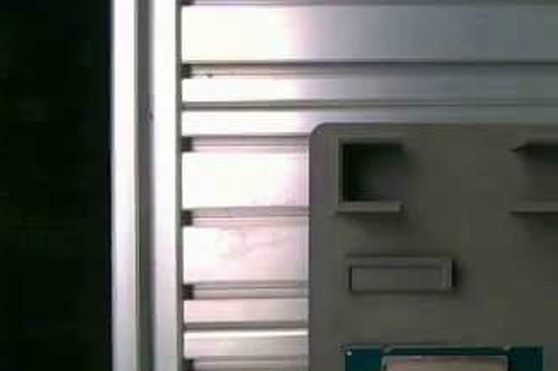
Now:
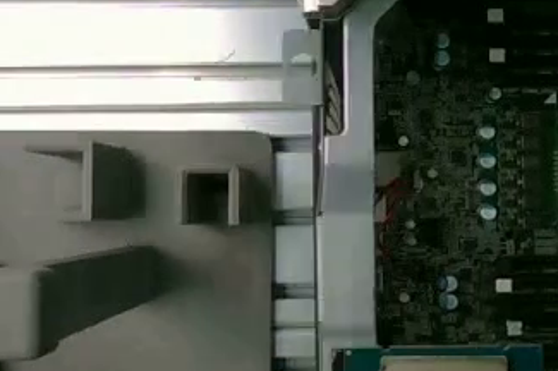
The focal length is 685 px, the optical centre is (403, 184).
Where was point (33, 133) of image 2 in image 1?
[486, 126]
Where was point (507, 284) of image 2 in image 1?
out of view
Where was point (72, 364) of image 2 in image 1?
hidden
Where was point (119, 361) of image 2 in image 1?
out of view
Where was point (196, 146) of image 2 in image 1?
out of view
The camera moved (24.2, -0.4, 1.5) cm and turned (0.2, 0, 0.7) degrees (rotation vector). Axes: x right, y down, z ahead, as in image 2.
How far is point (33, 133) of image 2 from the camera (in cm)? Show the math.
In image 1: (486, 126)
Lens distortion: small
With the camera's turn undone = (486, 126) rotated by (-0.2, 0, -0.7) degrees = (485, 127)
Disparity in x = 485 - 33 = 452 px
Pixels from centre = 485 - 403 = 82 px
Depth = (focal length · move right - pixels from centre · move ahead) / disparity = (685 · 24.2 - 82 · 1.5) / 452 = (16577 - 123) / 452 = 16454 / 452 = 36.4 cm
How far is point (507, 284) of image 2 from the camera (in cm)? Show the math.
In image 1: out of view, so can't triangulate
Depth ≈ 33.6 cm
